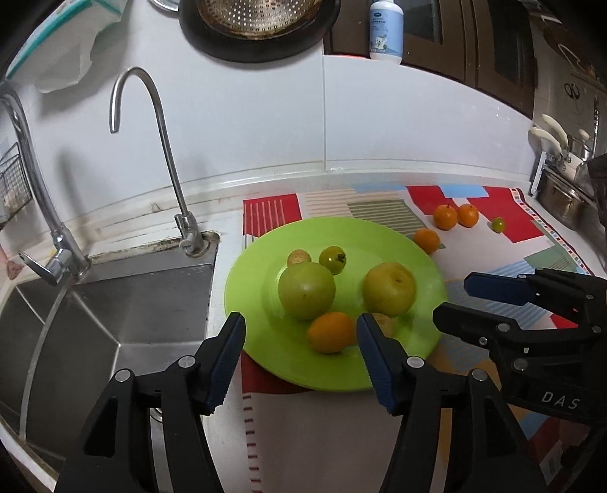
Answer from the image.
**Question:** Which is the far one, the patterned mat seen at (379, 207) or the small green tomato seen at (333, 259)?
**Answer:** patterned mat

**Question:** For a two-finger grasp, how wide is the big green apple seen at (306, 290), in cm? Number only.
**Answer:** 5

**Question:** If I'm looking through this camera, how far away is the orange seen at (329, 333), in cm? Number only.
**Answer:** 17

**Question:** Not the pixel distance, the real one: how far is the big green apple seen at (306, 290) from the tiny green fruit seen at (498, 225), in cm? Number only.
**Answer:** 37

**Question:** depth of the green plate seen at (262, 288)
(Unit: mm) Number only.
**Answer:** 229

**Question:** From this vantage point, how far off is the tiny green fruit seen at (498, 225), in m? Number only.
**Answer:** 0.30

